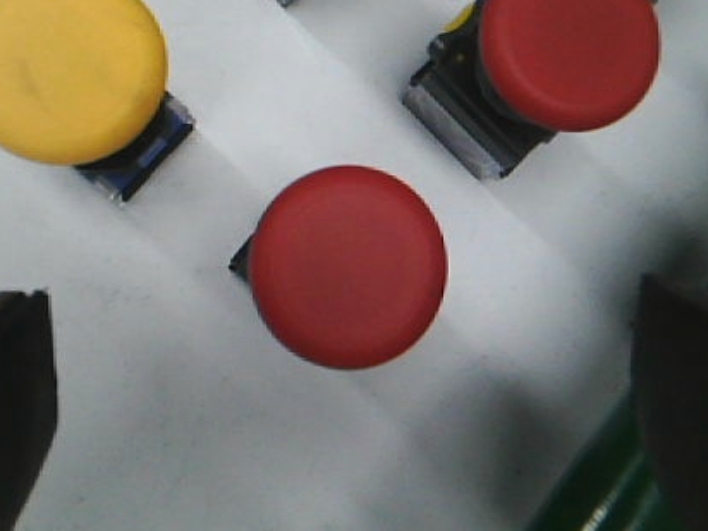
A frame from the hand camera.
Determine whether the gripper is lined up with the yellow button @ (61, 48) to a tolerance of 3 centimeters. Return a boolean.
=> false
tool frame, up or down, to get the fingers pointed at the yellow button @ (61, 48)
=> up
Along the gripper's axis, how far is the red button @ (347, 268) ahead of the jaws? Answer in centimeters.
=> 4.5 centimeters
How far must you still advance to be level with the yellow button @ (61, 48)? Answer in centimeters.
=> 6.1 centimeters
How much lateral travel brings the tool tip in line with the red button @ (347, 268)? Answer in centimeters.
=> right by 0.2 centimeters
